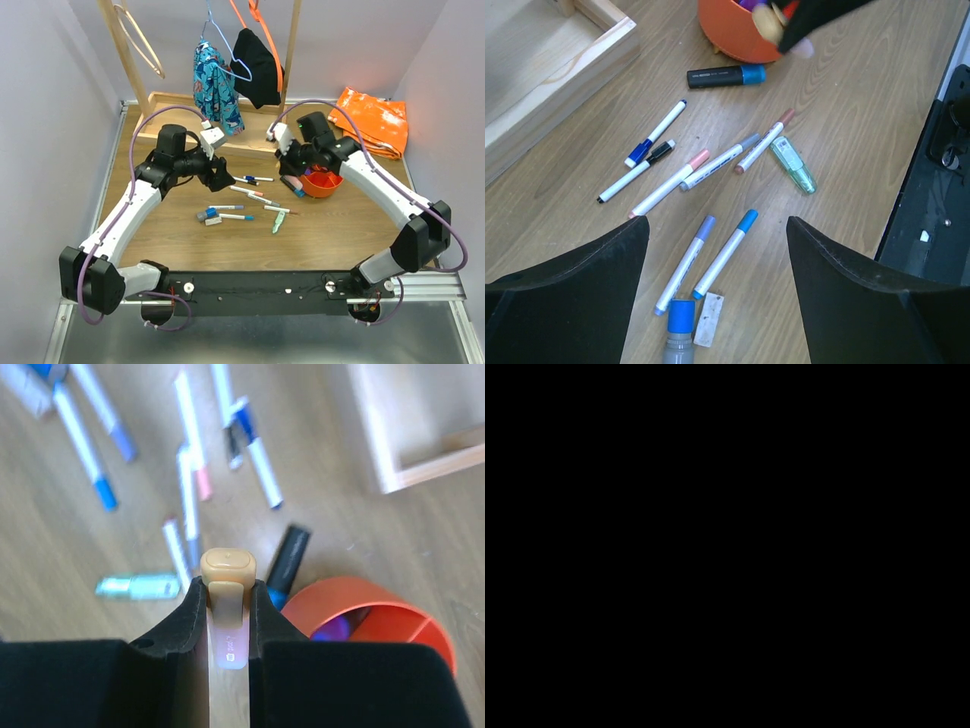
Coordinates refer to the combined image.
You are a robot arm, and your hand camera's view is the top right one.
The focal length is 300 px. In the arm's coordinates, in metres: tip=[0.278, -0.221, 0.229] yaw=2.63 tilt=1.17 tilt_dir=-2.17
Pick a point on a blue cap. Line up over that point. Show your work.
Blue cap: at (681, 316)
Spot straight below the gripper: (690, 250)
Offset right in the image: about -0.007 m
Offset up in the image: about -0.068 m
Image right, in the arm's axes = (cos(yaw), sin(yaw)) = (cos(2.63), sin(2.63)) = (-0.872, 0.490)
Image up, in the arm's axes = (-sin(yaw), cos(yaw)) = (-0.490, -0.872)
Move = offset right * image right + offset up * image up = -0.007 * (-0.872, 0.490) + (-0.068) * (-0.490, -0.872) = (0.039, 0.056) m
Goal = tip + move = (0.278, -0.221) + (0.039, 0.056) = (0.317, -0.165) m
Length of the move = sqrt(0.039^2 + 0.056^2) = 0.068 m
Already lined up (within 0.02 m)? 0.068 >= 0.02, so no
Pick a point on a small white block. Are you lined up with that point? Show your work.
Small white block: at (708, 330)
Spot straight below the gripper: (690, 250)
Offset right in the image: about 0.022 m
Offset up in the image: about -0.085 m
Image right, in the arm's axes = (cos(yaw), sin(yaw)) = (cos(2.63), sin(2.63)) = (-0.872, 0.490)
Image up, in the arm's axes = (-sin(yaw), cos(yaw)) = (-0.490, -0.872)
Move = offset right * image right + offset up * image up = 0.022 * (-0.872, 0.490) + (-0.085) * (-0.490, -0.872) = (0.022, 0.085) m
Goal = tip + move = (0.278, -0.221) + (0.022, 0.085) = (0.300, -0.136) m
Length of the move = sqrt(0.022^2 + 0.085^2) = 0.088 m
Lined up (within 0.02 m)? 0.088 >= 0.02, so no
